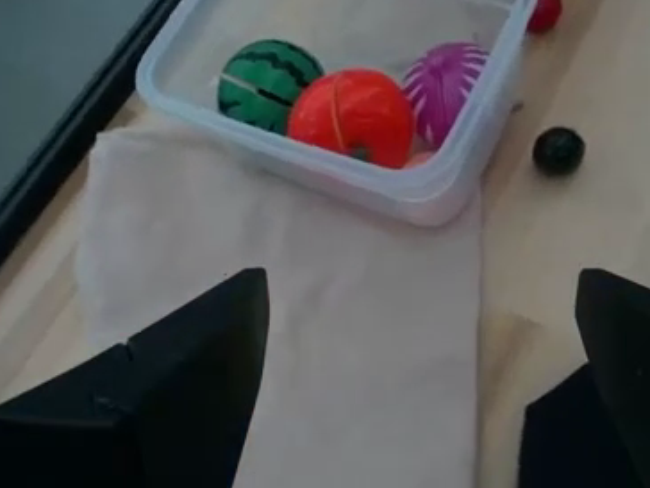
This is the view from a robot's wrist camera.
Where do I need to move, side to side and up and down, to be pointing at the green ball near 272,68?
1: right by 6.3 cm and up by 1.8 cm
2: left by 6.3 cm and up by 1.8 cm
2: left by 6.3 cm and up by 1.8 cm

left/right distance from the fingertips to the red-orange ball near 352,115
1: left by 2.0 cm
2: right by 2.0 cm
1: left by 2.0 cm

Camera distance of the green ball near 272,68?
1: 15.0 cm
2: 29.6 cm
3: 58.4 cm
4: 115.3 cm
2: 29.6 cm

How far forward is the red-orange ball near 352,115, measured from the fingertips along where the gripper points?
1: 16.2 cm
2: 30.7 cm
1: 16.2 cm

